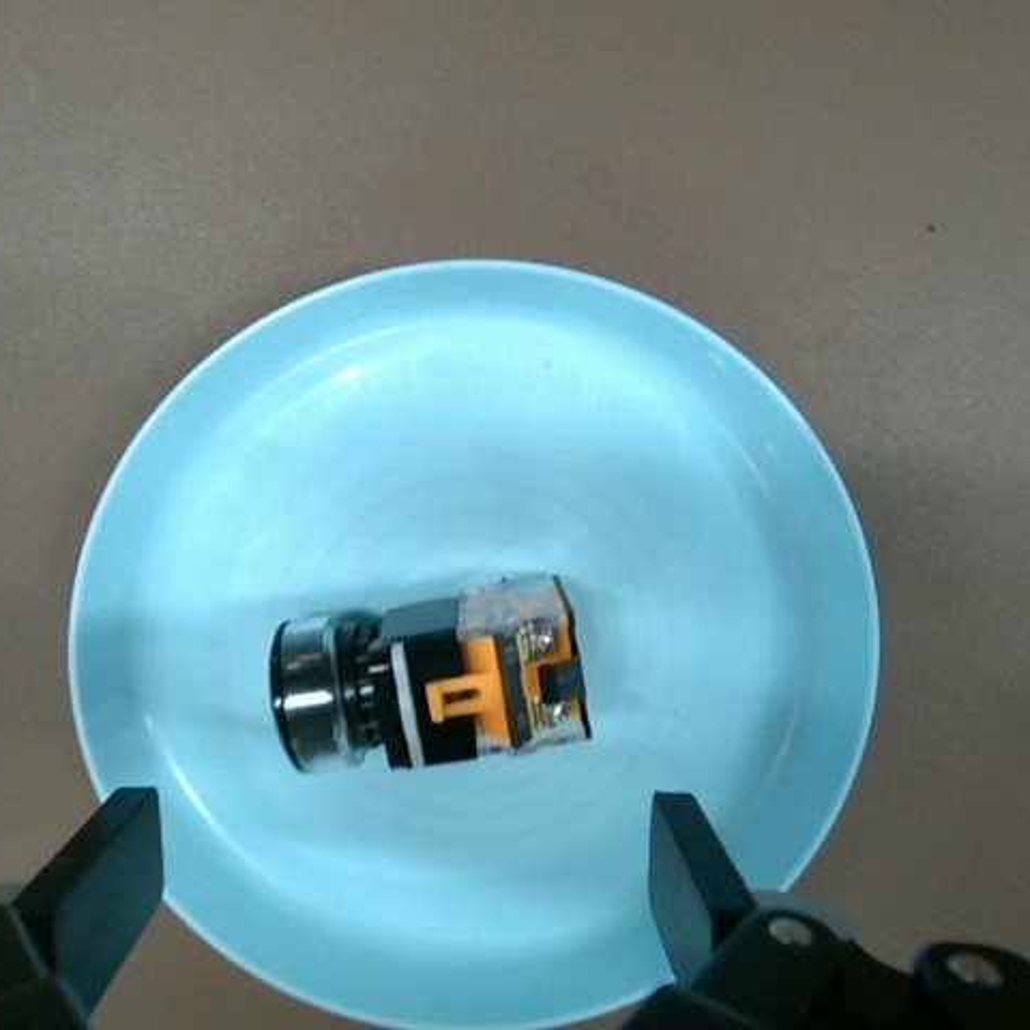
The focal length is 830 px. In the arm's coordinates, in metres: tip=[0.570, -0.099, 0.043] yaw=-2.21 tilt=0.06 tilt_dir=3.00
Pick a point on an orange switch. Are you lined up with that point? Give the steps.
Orange switch: at (434, 687)
Spot straight below the gripper: (411, 738)
Offset right in the picture ≈ 0.008 m
Offset up in the picture ≈ 0.027 m
Picture right, in the arm's axes = (cos(yaw), sin(yaw)) = (cos(-2.21), sin(-2.21)) = (-0.597, -0.803)
Picture up, in the arm's axes = (-sin(yaw), cos(yaw)) = (0.803, -0.597)
Move = offset right × picture right + offset up × picture up = 0.008 × (-0.597, -0.803) + 0.027 × (0.803, -0.597) = (0.017, -0.023) m
Goal = tip + move = (0.570, -0.099) + (0.017, -0.023) = (0.587, -0.122) m
Distance to move = √(0.017² + (-0.023)²) = 0.029 m
Lined up (within 0.02 m)? 0.029 ≥ 0.02, so no
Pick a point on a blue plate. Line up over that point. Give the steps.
Blue plate: at (473, 387)
Spot straight below the gripper: (411, 738)
Offset right in the picture ≈ 0.018 m
Offset up in the picture ≈ 0.088 m
Picture right, in the arm's axes = (cos(yaw), sin(yaw)) = (cos(-2.21), sin(-2.21)) = (-0.597, -0.803)
Picture up, in the arm's axes = (-sin(yaw), cos(yaw)) = (0.803, -0.597)
Move = offset right × picture right + offset up × picture up = 0.018 × (-0.597, -0.803) + 0.088 × (0.803, -0.597) = (0.060, -0.067) m
Goal = tip + move = (0.570, -0.099) + (0.060, -0.067) = (0.630, -0.166) m
Distance to move = √(0.060² + (-0.067)²) = 0.090 m
Lined up to begin with (within 0.02 m)? 0.090 ≥ 0.02, so no
